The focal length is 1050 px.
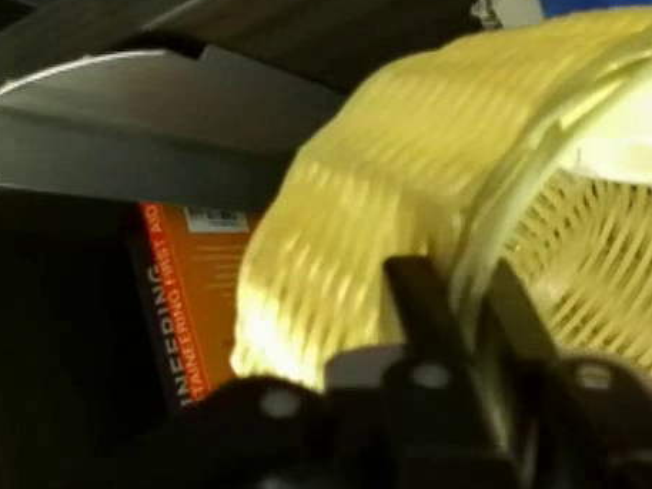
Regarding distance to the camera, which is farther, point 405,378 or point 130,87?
point 130,87

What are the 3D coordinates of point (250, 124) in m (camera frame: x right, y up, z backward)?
(-0.031, 0.049, -0.423)

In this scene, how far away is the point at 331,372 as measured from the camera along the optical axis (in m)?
0.14

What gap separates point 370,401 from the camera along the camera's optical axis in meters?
0.13

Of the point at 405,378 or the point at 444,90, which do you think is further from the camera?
the point at 444,90

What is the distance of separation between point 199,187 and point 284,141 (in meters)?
0.06

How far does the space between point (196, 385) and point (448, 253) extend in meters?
0.28

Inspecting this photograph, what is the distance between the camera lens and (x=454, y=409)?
12.1cm

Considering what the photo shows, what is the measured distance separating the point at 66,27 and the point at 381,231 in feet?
0.65

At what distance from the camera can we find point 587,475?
0.12m

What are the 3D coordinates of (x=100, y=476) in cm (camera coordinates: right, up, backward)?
(-2.3, -2.4, -10.5)

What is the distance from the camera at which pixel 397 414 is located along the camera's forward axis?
12.0 cm

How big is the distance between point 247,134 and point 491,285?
0.947ft

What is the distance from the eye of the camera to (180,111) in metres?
0.39

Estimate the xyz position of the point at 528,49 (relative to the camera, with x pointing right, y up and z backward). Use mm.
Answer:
(34, 34, -180)

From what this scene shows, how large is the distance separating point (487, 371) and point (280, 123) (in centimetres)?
29.7

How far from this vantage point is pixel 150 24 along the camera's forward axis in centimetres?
32.5

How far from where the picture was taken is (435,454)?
0.349 ft

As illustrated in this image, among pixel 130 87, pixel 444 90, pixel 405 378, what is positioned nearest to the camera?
pixel 405 378

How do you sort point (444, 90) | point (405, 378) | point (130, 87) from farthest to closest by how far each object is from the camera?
point (130, 87), point (444, 90), point (405, 378)

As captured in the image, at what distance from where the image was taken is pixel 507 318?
0.492ft

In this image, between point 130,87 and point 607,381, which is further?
point 130,87

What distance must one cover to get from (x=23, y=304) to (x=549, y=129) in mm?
375
